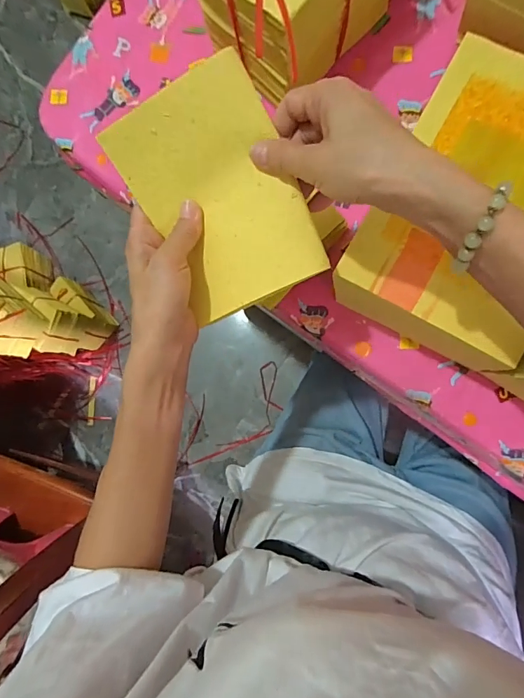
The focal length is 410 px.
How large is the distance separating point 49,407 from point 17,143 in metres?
0.836

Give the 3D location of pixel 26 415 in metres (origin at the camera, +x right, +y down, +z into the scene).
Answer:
(-0.696, 0.197, 1.223)

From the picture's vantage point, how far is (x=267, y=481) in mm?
575

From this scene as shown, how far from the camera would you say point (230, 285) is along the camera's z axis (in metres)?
0.323

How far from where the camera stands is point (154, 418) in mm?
319

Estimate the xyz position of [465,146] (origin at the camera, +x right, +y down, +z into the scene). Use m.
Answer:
(0.169, -0.168, 0.344)

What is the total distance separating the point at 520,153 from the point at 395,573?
408mm

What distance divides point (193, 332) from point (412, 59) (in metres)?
0.394

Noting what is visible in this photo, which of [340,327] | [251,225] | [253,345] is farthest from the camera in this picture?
[253,345]

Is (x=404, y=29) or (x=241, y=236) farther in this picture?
(x=404, y=29)

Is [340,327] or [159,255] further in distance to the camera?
[340,327]

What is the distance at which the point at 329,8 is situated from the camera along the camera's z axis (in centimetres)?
37.7

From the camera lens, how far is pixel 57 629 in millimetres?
271

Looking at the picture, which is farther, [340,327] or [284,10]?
[340,327]

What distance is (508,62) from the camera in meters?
0.343

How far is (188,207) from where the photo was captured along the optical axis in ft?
1.046

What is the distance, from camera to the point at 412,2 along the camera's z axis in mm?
460

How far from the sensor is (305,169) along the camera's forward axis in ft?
0.880

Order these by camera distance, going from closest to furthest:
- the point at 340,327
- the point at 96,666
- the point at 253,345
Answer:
the point at 96,666 < the point at 340,327 < the point at 253,345

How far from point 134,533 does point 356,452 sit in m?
0.343

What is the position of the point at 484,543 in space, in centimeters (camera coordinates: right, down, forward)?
(28.8, 25.3, 52.8)

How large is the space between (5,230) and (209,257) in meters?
1.286

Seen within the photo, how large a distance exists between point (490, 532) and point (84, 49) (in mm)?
793
